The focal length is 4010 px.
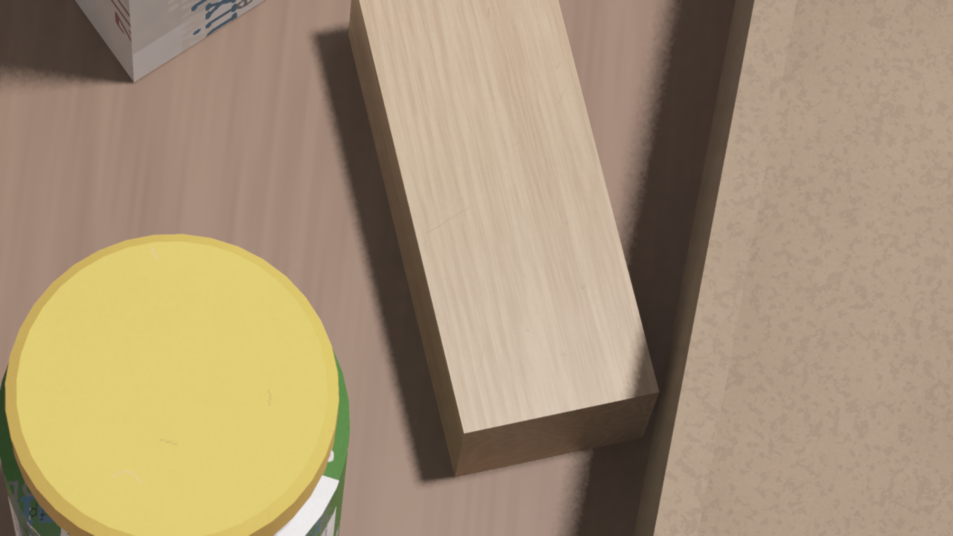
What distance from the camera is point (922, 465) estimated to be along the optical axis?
82.4cm

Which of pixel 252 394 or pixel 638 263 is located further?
pixel 638 263

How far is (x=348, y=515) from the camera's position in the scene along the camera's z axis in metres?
0.816

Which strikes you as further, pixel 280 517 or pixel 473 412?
pixel 473 412

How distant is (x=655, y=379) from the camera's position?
2.605 ft

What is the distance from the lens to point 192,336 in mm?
687

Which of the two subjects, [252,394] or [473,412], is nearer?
[252,394]

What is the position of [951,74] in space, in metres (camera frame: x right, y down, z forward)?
(0.101, -0.041, 0.851)

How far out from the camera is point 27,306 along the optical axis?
0.826 metres

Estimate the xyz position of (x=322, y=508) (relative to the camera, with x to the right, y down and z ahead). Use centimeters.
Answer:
(-2.7, 4.2, 70.0)

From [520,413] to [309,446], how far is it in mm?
114

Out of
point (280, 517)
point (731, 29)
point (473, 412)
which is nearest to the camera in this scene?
point (280, 517)

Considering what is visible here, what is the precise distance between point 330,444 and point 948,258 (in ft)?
0.643

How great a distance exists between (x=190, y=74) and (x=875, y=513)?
0.170m

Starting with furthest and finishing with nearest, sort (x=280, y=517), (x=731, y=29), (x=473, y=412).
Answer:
(x=731, y=29) > (x=473, y=412) > (x=280, y=517)

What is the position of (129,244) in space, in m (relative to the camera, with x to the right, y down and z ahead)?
(-0.060, -0.004, 0.693)

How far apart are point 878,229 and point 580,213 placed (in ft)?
0.237

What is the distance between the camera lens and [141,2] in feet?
2.635

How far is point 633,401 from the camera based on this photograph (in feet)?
2.610

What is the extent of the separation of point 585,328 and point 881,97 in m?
0.095

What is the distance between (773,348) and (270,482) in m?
0.179

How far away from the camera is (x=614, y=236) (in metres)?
0.803

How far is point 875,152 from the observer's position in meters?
0.844
